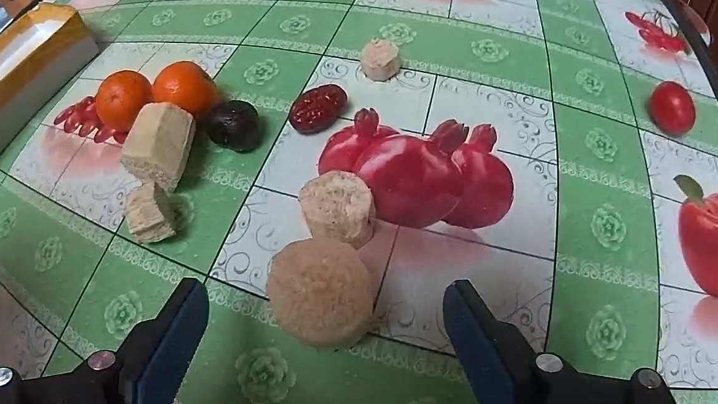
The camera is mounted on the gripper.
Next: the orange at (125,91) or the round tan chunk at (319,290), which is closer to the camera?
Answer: the round tan chunk
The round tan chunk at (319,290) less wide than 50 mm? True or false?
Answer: true
